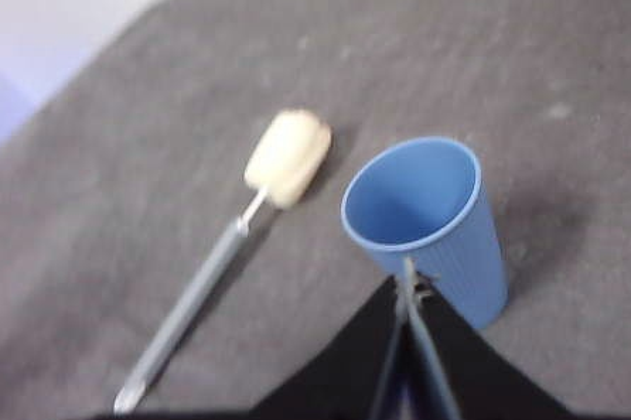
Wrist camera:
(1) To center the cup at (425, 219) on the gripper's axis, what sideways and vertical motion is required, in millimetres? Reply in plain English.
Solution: The in-plane displacement from the gripper axis to the cup at (425, 219) amounts to 12 millimetres right and 109 millimetres down.
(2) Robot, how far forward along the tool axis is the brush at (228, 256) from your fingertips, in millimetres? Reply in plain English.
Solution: Along the gripper's pointing direction, the brush at (228, 256) lies ahead of the fingertips by 339 millimetres.
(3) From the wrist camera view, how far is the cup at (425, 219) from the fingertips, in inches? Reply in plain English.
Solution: The cup at (425, 219) lies roughly 11.0 inches from the fingertips.
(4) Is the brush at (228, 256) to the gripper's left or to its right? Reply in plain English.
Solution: With the gripper as reference, the brush at (228, 256) sits to the left.
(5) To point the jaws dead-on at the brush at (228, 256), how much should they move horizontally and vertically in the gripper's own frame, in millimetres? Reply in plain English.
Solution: The in-plane displacement from the gripper axis to the brush at (228, 256) amounts to 143 millimetres left and 181 millimetres down.
